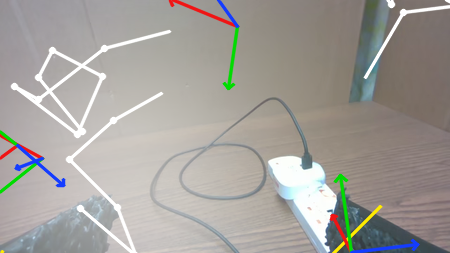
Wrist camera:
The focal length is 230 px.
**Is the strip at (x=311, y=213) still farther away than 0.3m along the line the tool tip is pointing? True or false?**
false

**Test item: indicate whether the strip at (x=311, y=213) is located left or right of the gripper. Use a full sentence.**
To bring the tool in line with the strip at (x=311, y=213), nudge it right.

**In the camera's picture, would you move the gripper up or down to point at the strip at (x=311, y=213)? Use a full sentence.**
In this camera frame, the fingers aim at the strip at (x=311, y=213) once they move down.

